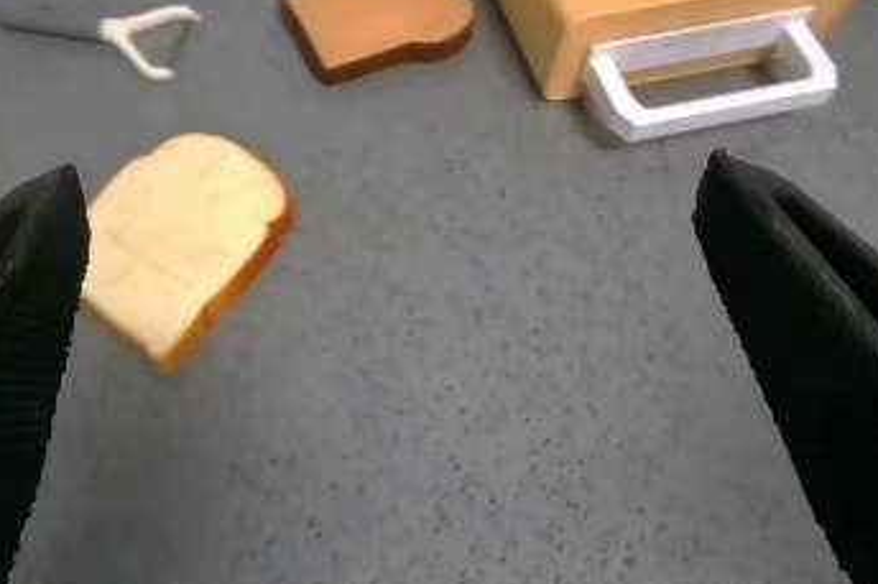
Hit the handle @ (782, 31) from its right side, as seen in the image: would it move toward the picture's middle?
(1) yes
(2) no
1
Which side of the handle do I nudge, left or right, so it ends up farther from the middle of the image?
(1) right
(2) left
2
